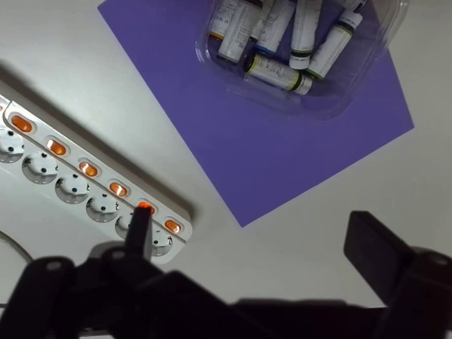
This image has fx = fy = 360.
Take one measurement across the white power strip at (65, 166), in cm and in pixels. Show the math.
True span ≈ 7.9 cm
Endpoints: (47, 196), (83, 138)
Apparent span = √((83 − 47)² + (196 − 138)²) = 68 px
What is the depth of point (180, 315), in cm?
8.3
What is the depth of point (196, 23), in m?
0.392
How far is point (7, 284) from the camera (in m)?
0.514
